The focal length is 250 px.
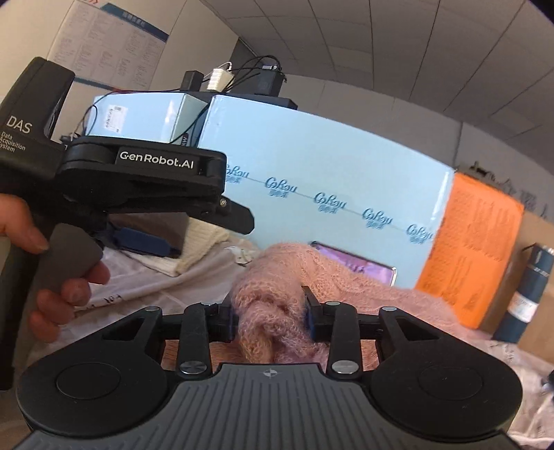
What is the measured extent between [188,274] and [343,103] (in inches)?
161.74

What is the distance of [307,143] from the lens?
0.409 metres

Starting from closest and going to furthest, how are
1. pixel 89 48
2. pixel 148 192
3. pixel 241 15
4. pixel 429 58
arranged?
pixel 148 192, pixel 89 48, pixel 429 58, pixel 241 15

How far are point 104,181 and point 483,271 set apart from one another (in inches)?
23.28

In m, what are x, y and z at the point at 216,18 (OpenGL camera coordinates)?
(-0.624, 2.572, -2.312)

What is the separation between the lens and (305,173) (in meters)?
0.418

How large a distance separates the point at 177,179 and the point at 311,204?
1.128 ft

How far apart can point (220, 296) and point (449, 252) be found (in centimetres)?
43.8

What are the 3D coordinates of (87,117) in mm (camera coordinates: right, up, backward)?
(-584, 366, -627)

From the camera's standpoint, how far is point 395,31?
1733 millimetres

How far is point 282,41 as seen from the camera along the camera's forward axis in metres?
2.785

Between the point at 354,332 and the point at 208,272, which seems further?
the point at 208,272

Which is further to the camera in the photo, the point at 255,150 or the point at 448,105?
the point at 448,105

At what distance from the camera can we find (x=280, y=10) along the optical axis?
6.611 feet

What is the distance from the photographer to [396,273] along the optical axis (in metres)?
0.414

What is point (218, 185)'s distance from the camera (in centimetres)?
10.4

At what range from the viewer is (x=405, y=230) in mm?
400
